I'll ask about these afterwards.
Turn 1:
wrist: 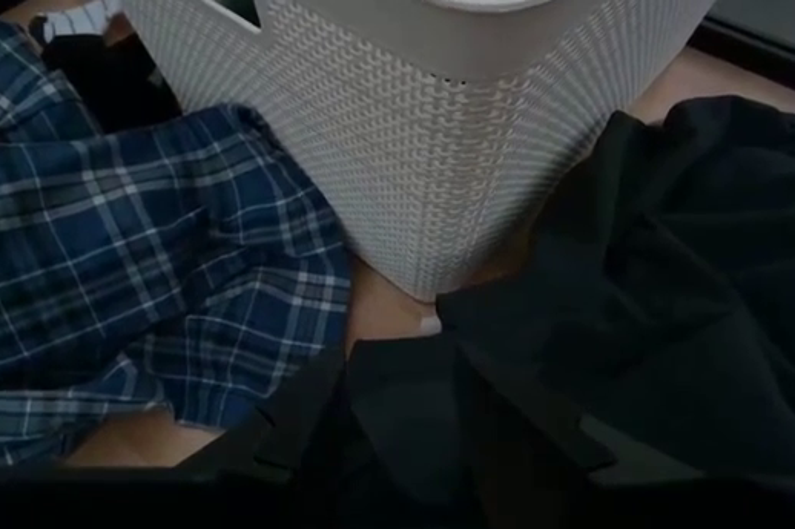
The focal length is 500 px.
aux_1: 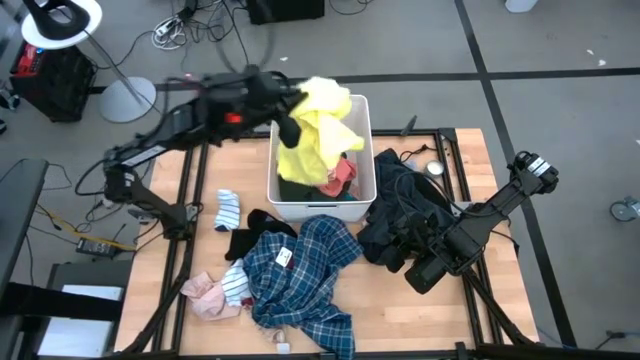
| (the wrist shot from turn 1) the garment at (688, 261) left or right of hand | right |
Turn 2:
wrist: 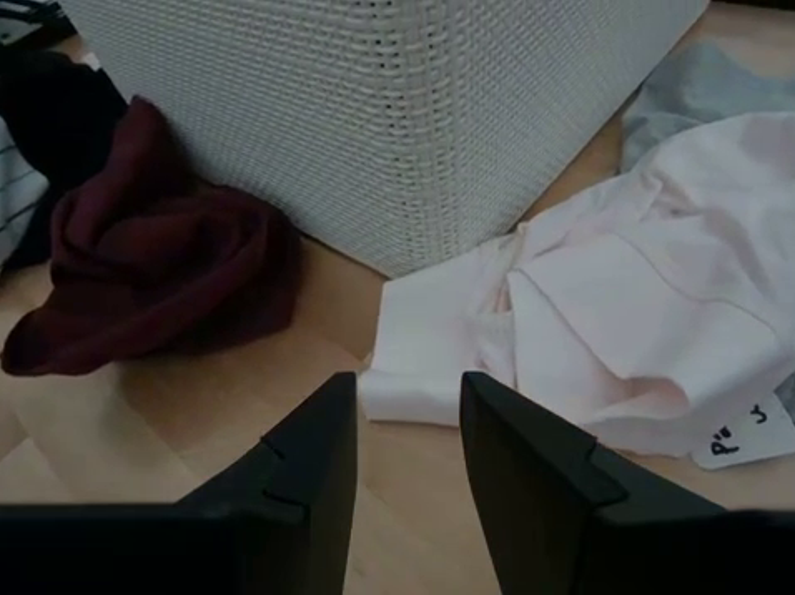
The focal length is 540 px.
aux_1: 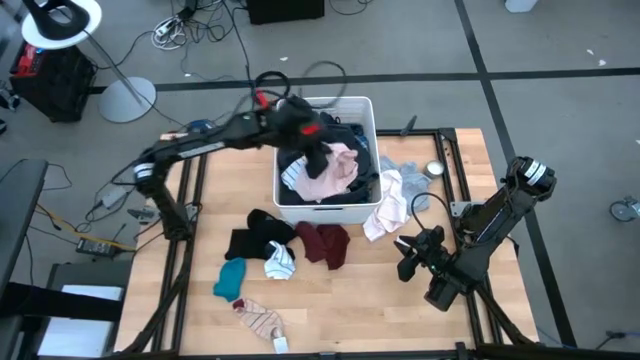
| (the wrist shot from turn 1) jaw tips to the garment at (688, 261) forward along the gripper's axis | 116 mm |
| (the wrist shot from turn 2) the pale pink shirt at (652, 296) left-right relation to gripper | right |
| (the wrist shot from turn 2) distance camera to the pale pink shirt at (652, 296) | 211 mm |
